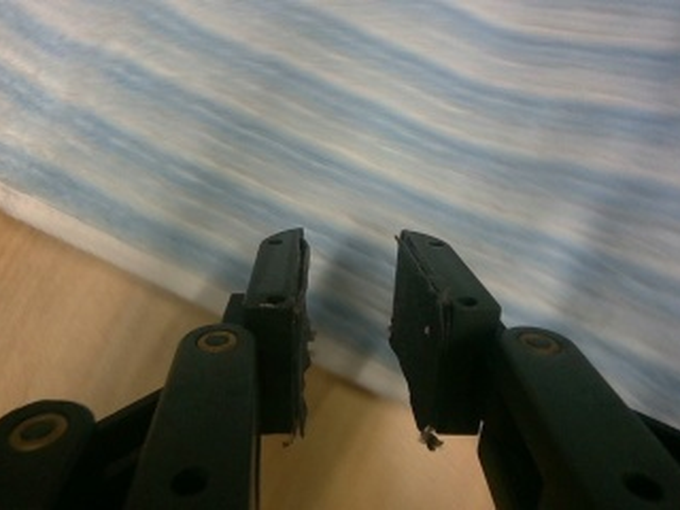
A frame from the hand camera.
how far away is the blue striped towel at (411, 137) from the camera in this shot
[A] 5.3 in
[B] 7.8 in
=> A
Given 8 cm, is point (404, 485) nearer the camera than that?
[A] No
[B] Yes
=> A
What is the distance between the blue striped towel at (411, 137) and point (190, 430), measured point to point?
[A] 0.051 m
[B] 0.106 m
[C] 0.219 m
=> B
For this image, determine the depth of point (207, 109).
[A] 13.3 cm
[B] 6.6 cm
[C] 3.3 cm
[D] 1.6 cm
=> A
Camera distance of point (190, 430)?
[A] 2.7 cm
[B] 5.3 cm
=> B
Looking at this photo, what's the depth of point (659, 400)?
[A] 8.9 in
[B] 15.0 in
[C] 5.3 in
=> C
